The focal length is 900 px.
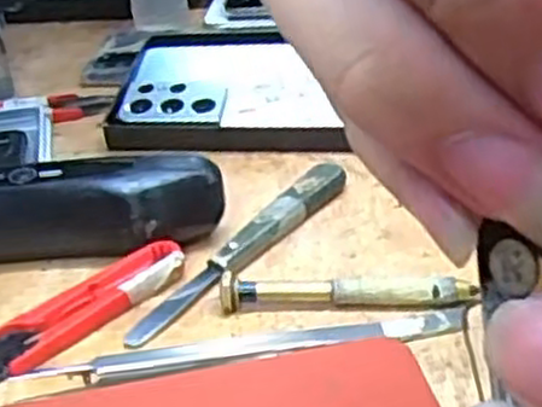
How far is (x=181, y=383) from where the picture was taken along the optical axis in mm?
297

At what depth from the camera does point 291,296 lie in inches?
13.22

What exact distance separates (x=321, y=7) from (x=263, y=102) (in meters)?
0.350

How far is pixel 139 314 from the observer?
34.0 cm

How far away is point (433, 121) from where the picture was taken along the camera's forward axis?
10.5 cm

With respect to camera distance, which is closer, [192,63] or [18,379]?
[18,379]

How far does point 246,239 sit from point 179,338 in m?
0.052

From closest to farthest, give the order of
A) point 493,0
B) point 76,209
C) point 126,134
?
point 493,0 → point 76,209 → point 126,134

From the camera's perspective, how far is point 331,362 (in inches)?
11.79

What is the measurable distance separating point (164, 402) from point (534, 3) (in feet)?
0.734

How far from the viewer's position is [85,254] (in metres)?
0.374

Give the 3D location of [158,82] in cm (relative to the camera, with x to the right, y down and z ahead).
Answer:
(-5.9, -6.4, 47.4)

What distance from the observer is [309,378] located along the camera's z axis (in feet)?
0.967

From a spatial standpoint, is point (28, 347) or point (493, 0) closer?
point (493, 0)

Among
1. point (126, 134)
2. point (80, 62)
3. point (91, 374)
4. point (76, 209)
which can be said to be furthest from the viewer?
point (80, 62)

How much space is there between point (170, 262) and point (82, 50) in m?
0.271

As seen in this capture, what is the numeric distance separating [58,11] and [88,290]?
0.345 meters

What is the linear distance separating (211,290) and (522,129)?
251mm

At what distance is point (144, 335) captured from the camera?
0.330 m

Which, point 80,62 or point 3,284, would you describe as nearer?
point 3,284

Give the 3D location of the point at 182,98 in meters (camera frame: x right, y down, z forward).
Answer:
(-0.045, -0.054, 0.460)

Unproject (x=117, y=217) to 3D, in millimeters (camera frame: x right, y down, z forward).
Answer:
(-61, 6, 357)

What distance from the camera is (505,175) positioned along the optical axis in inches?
4.15
